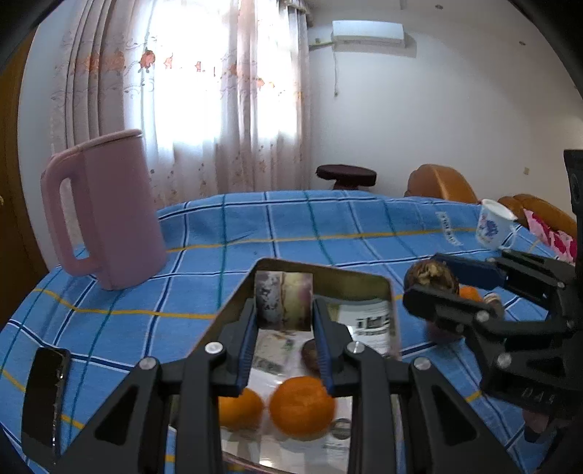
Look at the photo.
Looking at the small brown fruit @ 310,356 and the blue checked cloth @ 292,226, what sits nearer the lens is the small brown fruit.
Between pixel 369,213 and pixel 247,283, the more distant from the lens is pixel 369,213.
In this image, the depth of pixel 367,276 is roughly 220mm.
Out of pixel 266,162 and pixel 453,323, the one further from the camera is pixel 266,162.
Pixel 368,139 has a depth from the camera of 2142mm.
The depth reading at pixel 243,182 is 1370mm.
